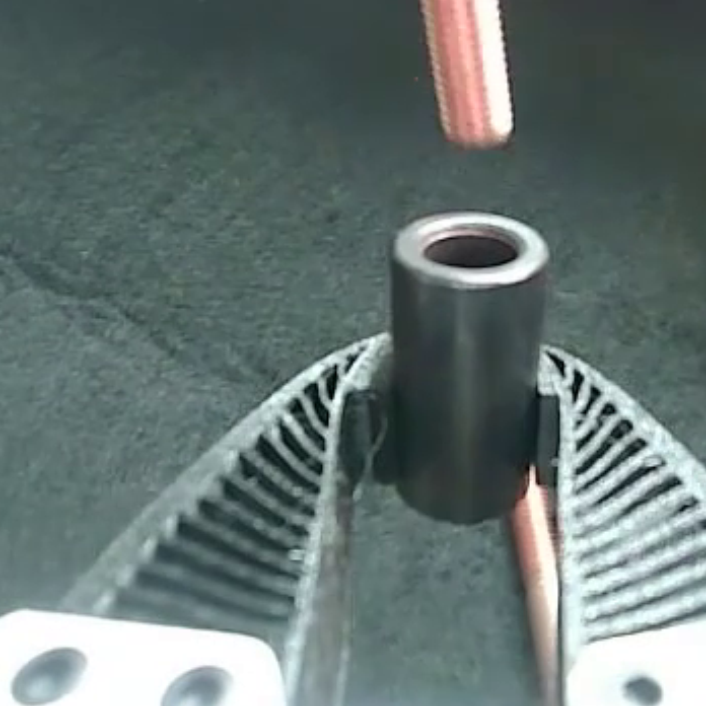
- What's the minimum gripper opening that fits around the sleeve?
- about 1.8 cm
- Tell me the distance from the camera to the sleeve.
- about 10.9 cm
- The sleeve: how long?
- about 4.0 cm
